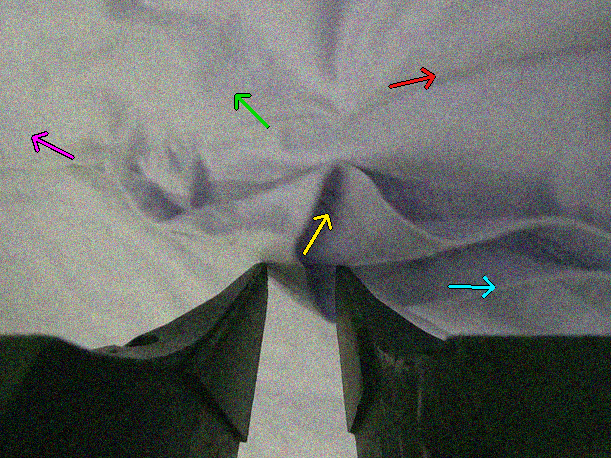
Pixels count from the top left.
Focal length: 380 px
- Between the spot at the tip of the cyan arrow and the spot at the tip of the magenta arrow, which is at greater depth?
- The spot at the tip of the magenta arrow.
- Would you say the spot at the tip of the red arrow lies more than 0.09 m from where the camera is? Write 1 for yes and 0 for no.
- 1
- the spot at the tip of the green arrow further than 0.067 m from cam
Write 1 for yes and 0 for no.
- 1
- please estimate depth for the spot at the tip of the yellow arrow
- 0.155 m.
